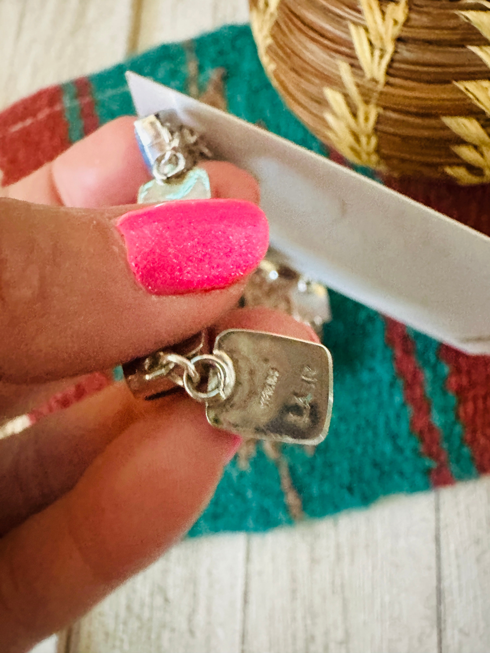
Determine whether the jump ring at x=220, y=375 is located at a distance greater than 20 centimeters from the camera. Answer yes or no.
No.

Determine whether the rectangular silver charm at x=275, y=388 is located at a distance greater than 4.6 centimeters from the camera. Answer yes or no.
Yes.

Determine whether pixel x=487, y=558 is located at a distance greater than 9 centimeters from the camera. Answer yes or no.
Yes.

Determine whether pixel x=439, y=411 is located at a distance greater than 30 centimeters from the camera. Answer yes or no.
No.

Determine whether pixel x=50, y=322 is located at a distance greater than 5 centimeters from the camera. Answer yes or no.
Yes.

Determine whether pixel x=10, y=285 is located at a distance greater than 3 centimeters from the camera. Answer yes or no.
Yes.

